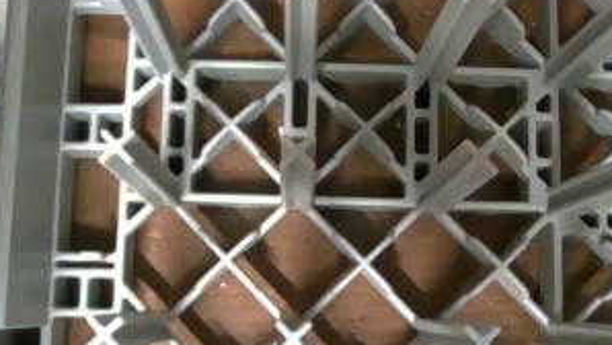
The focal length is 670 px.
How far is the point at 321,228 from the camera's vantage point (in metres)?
0.268

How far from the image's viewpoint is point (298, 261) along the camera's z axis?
0.281 m

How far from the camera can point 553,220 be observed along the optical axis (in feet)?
0.885

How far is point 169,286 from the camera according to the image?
0.909 feet

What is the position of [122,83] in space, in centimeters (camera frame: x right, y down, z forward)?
(-7.9, -3.8, 29.2)

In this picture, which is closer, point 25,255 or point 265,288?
point 25,255

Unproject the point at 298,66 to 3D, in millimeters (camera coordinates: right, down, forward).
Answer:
(-3, -40, 261)

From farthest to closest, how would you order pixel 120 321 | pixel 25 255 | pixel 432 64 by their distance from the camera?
pixel 432 64 → pixel 25 255 → pixel 120 321

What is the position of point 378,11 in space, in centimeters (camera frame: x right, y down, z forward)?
(3.0, -6.5, 28.0)

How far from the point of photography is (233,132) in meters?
0.269

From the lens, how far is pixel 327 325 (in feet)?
0.903

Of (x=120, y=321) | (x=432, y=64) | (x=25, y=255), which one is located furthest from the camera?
(x=432, y=64)

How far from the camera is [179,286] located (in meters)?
0.277

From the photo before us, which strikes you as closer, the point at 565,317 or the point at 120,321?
the point at 120,321

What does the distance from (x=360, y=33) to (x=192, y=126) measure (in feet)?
0.269

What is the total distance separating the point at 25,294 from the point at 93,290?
0.031 metres

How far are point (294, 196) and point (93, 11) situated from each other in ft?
0.393

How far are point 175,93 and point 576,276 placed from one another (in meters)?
0.183

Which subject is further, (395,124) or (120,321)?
(395,124)

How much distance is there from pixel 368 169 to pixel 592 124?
95mm

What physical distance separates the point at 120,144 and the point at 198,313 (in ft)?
0.351

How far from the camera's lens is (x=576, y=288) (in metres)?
0.273

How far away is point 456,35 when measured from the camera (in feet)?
0.767
